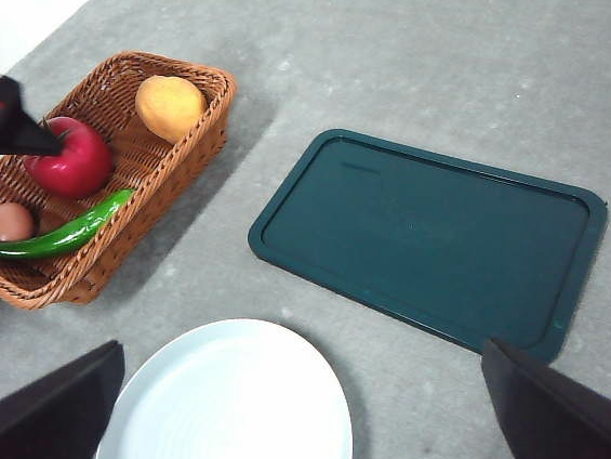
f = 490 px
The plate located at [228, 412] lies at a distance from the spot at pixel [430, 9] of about 0.501 m.
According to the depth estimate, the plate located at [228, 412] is 0.358 m from the camera.
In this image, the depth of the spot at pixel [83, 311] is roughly 0.448 m.
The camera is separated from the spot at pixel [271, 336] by 0.376 m.
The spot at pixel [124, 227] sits 0.430 m from the camera.
